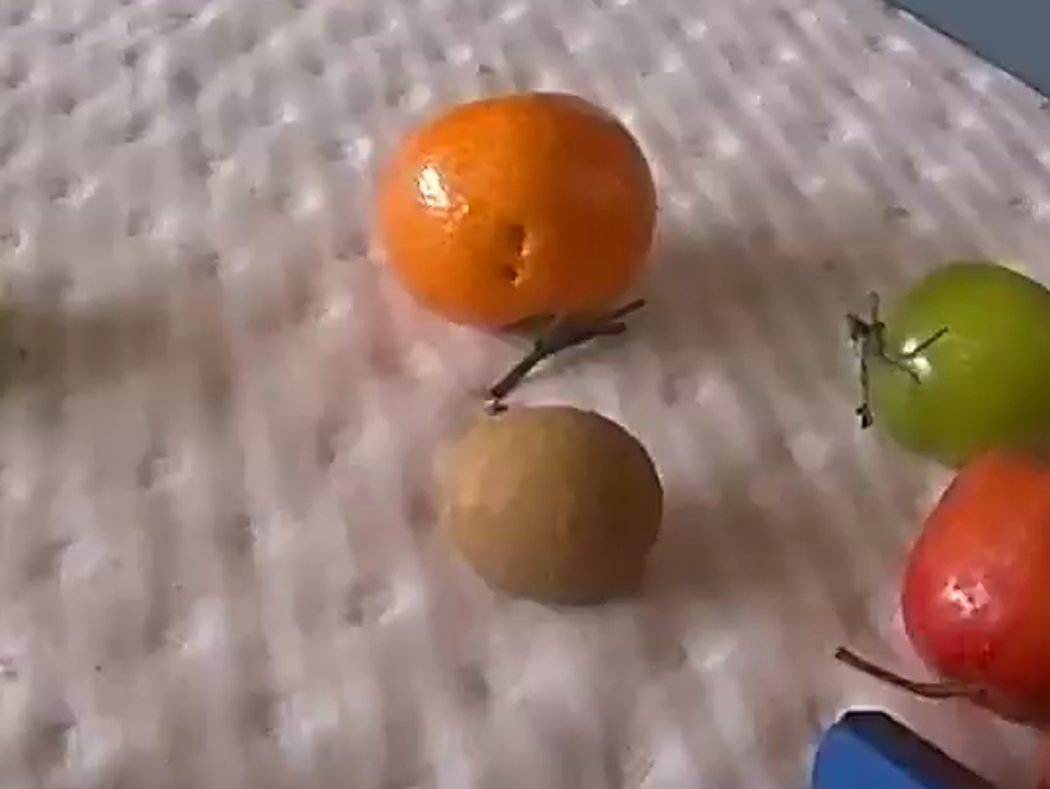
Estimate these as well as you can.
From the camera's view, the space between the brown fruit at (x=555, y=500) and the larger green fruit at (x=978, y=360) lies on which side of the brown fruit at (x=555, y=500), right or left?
right
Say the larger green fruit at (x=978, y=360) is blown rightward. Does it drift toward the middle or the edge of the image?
the edge
